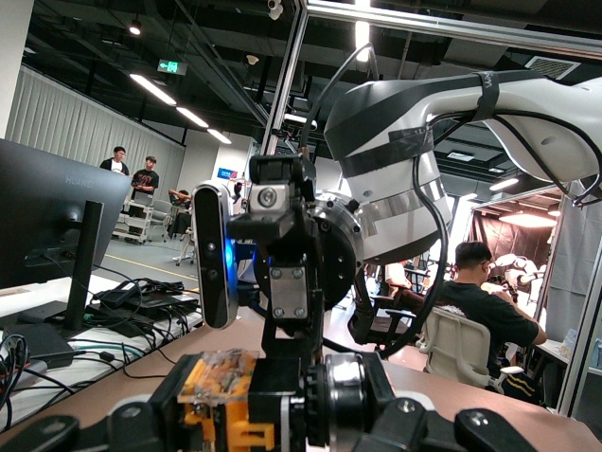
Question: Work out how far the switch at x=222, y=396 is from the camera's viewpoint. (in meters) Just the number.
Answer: 0.117

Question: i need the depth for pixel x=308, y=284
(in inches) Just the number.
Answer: 7.5

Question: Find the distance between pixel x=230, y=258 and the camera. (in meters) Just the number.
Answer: 0.189

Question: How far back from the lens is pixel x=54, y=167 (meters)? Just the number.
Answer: 0.850

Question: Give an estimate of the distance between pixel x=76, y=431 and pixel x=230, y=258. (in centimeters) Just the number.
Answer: 9.9

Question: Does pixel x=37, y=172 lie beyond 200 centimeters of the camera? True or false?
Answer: false

